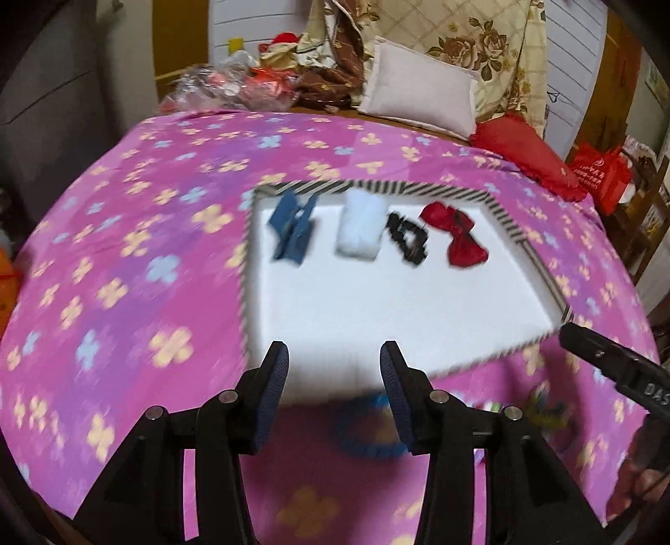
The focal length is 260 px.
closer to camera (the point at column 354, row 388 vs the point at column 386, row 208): The point at column 354, row 388
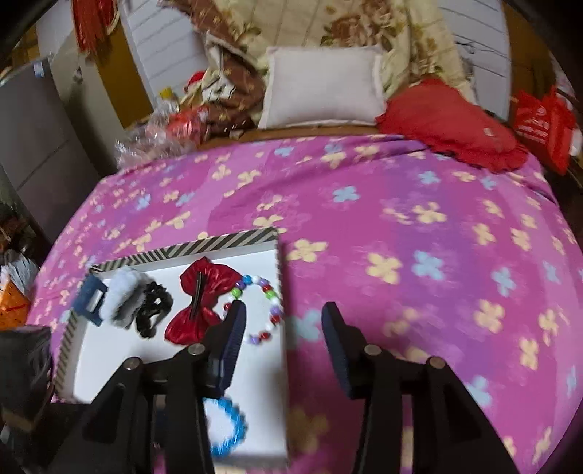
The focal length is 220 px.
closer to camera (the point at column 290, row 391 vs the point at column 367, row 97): The point at column 290, row 391
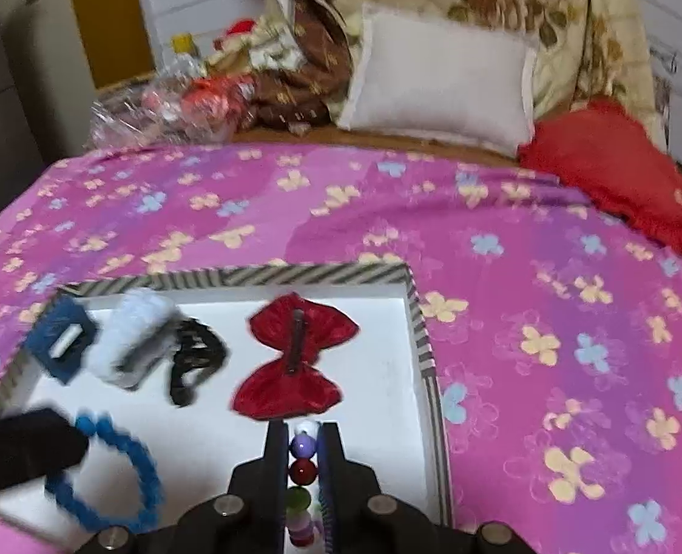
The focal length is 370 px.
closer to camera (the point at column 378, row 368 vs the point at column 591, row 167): The point at column 378, row 368
